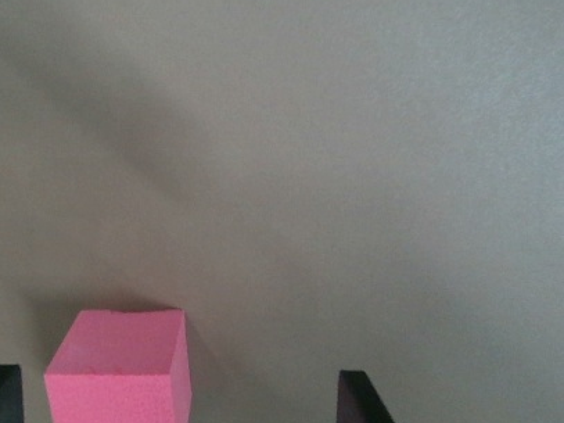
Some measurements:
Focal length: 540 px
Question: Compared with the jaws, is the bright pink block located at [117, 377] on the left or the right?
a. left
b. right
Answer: a. left

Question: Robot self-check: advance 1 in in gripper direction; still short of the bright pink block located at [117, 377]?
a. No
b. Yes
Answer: b. Yes

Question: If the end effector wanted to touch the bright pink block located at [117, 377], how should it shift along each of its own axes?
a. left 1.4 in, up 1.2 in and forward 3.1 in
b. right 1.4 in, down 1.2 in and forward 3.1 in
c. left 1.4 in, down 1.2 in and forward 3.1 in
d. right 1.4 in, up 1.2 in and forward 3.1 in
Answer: c. left 1.4 in, down 1.2 in and forward 3.1 in

